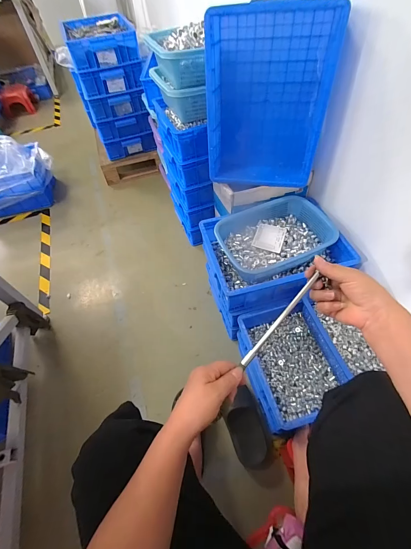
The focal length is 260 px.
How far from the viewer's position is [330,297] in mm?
397

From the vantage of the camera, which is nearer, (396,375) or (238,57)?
(396,375)

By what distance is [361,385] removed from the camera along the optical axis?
36.5cm

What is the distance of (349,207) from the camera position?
0.78 m

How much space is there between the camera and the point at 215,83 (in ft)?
2.28

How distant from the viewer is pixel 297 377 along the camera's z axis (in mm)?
738

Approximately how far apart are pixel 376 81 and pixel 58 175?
1615 millimetres

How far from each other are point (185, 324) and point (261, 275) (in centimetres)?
36.8

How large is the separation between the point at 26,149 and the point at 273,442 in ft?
5.85

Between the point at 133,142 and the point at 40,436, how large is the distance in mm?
1402

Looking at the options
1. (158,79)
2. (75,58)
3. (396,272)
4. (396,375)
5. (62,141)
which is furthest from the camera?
(62,141)

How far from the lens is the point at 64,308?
1.08 m

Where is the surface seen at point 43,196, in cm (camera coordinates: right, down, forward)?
(-87.9, -42.2, 141.9)

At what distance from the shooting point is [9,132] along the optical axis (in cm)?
187.5

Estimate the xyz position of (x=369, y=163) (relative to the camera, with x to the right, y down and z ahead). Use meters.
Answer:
(0.433, -0.293, 0.690)

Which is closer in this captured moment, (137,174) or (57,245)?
(57,245)

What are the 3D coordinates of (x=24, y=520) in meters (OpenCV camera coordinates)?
(-0.476, 0.647, 0.689)

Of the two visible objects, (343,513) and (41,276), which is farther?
(41,276)

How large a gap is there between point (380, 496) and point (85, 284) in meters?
1.13

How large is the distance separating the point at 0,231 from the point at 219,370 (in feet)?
5.23

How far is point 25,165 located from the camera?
4.155ft

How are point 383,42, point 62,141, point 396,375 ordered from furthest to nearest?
point 62,141
point 383,42
point 396,375

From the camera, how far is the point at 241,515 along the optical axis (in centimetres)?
67.0
